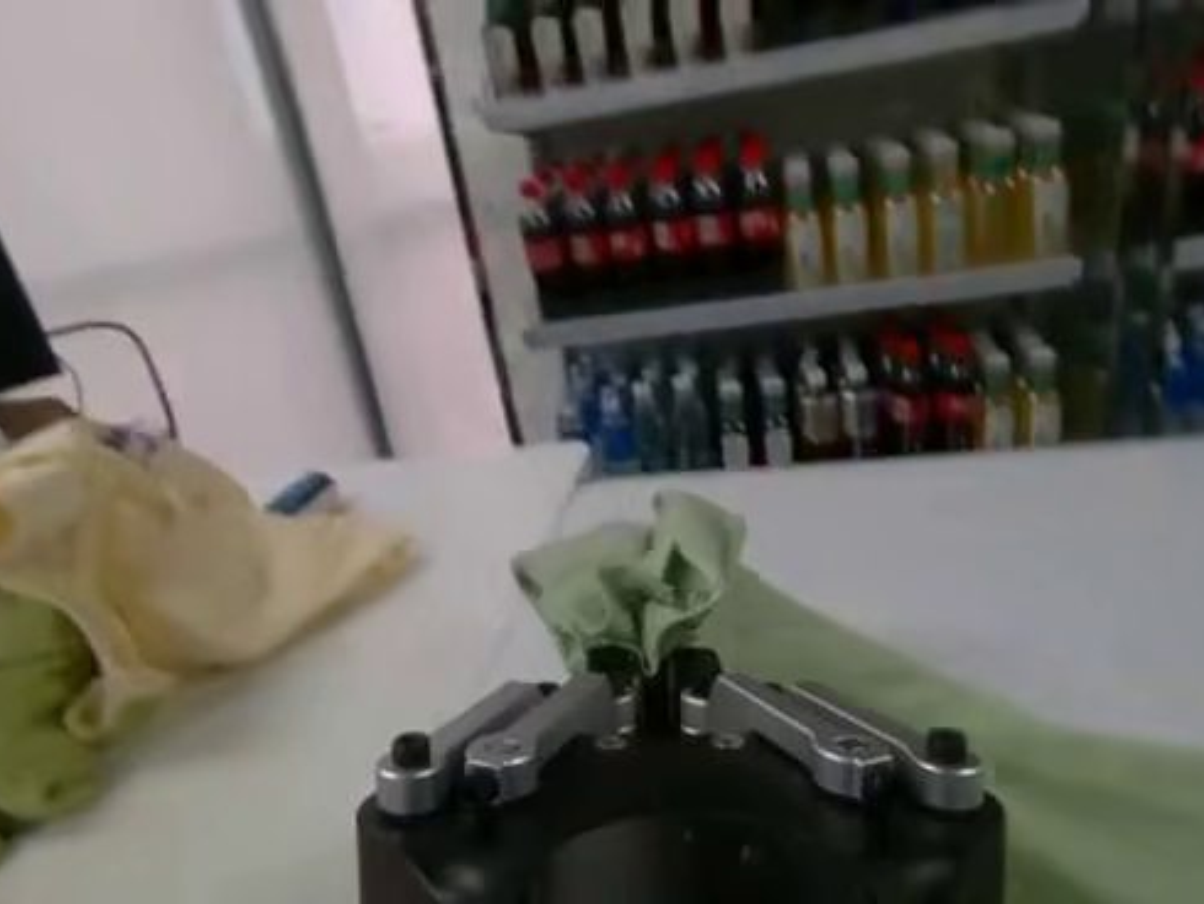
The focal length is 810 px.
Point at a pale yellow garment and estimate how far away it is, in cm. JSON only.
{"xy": [129, 539], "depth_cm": 45.3}
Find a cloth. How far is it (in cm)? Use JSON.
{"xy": [1151, 824], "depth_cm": 29.4}
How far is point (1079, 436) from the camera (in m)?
1.33
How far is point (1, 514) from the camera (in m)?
0.39
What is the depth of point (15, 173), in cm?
219.0
